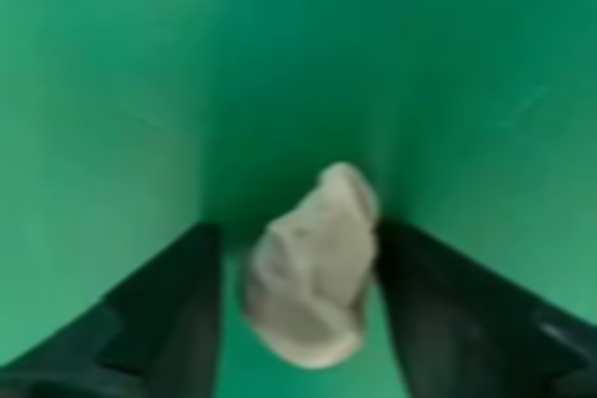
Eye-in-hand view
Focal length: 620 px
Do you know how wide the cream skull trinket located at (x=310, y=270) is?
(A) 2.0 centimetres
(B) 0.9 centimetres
(A) 2.0 centimetres
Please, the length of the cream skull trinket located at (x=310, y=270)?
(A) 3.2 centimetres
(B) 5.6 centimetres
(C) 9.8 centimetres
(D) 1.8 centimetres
(A) 3.2 centimetres
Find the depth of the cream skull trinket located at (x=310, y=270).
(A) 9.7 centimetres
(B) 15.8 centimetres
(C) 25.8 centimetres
(A) 9.7 centimetres
